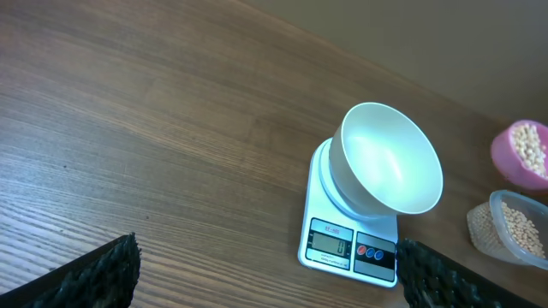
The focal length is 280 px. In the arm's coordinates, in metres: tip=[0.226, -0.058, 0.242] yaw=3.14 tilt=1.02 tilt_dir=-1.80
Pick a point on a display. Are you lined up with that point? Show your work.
Display: pixel (326, 243)
Where the gripper would land, going straight down: (192, 294)
Error right in the image ≈ 0.162 m
Error up in the image ≈ 0.065 m
Image right, in the arm's axes = (cos(yaw), sin(yaw)) = (cos(3.14), sin(3.14)) = (-1.000, 0.002)
Image up, in the arm's axes = (-sin(yaw), cos(yaw)) = (-0.002, -1.000)
Move = error right * image right + error up * image up = 0.162 * (-1.000, 0.002) + 0.065 * (-0.002, -1.000) = (-0.162, -0.065) m
New position = tip + move = (0.226, -0.058) + (-0.162, -0.065) = (0.064, -0.123) m
Distance to move = sqrt((-0.162)^2 + (-0.065)^2) = 0.175 m
Lined up (within 0.02 m)? 0.175 >= 0.02, so no
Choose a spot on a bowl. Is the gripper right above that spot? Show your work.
Bowl: pixel (387, 174)
Where the gripper would land, going straight down: (192, 294)
Error right in the image ≈ 0.267 m
Error up in the image ≈ 0.172 m
Image right, in the arm's axes = (cos(yaw), sin(yaw)) = (cos(3.14), sin(3.14)) = (-1.000, 0.002)
Image up, in the arm's axes = (-sin(yaw), cos(yaw)) = (-0.002, -1.000)
Move = error right * image right + error up * image up = 0.267 * (-1.000, 0.002) + 0.172 * (-0.002, -1.000) = (-0.267, -0.171) m
New position = tip + move = (0.226, -0.058) + (-0.267, -0.171) = (-0.041, -0.229) m
Distance to move = sqrt((-0.267)^2 + (-0.171)^2) = 0.317 m
Lined up (within 0.02 m)? 0.317 >= 0.02, so no
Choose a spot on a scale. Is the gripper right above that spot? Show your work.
Scale: pixel (347, 247)
Where the gripper would land, going straight down: (192, 294)
Error right in the image ≈ 0.194 m
Error up in the image ≈ 0.061 m
Image right, in the arm's axes = (cos(yaw), sin(yaw)) = (cos(3.14), sin(3.14)) = (-1.000, 0.002)
Image up, in the arm's axes = (-sin(yaw), cos(yaw)) = (-0.002, -1.000)
Move = error right * image right + error up * image up = 0.194 * (-1.000, 0.002) + 0.061 * (-0.002, -1.000) = (-0.194, -0.061) m
New position = tip + move = (0.226, -0.058) + (-0.194, -0.061) = (0.032, -0.119) m
Distance to move = sqrt((-0.194)^2 + (-0.061)^2) = 0.203 m
Lined up (within 0.02 m)? 0.203 >= 0.02, so no
